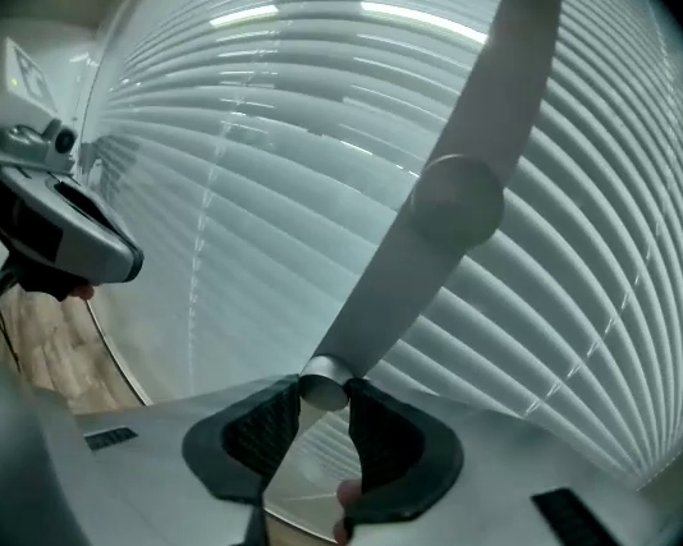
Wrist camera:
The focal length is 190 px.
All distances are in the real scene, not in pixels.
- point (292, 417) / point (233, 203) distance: 164 mm
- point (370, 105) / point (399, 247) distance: 98 mm
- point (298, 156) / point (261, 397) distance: 146 mm
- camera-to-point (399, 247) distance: 92 mm
